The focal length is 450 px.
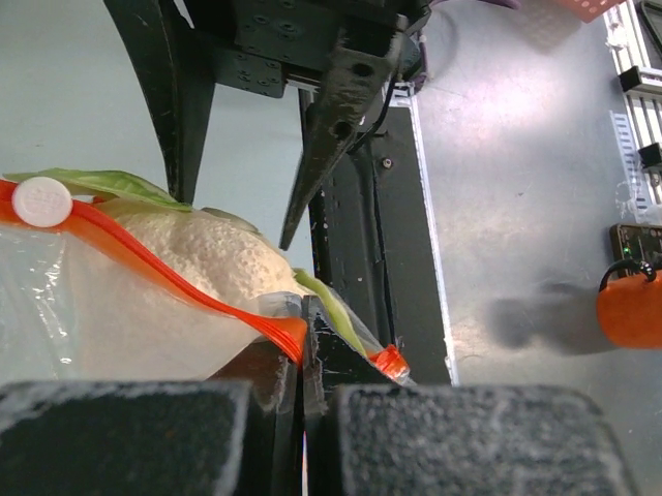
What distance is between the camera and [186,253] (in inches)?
6.42

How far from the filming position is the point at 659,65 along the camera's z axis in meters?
0.725

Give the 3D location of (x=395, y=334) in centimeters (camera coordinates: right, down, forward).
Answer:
(6.1, 8.3, 43.1)

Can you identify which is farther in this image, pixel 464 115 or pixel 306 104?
pixel 464 115

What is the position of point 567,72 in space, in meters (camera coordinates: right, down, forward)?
(0.329, -0.245, 0.636)

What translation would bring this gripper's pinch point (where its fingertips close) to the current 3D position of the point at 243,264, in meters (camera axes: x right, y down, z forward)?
(-0.022, -0.013, 0.012)

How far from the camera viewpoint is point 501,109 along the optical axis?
566 millimetres

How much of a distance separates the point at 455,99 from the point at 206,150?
308mm

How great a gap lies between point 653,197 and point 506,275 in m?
0.308

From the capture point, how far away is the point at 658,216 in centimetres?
64.0

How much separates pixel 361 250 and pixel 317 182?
0.780 ft

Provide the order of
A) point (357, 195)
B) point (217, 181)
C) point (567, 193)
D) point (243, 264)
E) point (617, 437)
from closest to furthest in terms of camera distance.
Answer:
point (243, 264), point (217, 181), point (357, 195), point (617, 437), point (567, 193)

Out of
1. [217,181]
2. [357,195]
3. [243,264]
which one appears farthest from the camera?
[357,195]

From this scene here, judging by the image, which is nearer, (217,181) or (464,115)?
(217,181)

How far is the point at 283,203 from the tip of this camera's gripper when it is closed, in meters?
0.283

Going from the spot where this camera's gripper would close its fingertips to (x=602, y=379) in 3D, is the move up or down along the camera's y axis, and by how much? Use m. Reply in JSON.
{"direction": "down", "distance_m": 0.134}

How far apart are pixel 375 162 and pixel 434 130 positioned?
9.6 cm

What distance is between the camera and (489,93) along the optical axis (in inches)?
22.22

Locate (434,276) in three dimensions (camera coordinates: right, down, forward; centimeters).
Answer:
(10.6, 2.9, 46.4)

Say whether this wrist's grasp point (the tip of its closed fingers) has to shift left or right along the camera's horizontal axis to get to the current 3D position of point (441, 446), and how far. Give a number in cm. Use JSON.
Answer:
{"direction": "right", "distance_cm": 1.8}

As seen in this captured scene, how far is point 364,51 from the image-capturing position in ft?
0.492

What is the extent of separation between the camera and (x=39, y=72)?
14.11 inches

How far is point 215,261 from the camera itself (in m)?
0.161

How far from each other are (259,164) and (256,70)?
0.712 feet

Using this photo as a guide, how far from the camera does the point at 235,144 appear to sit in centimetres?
41.6

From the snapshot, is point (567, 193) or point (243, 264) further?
point (567, 193)

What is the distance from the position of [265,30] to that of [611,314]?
536 millimetres
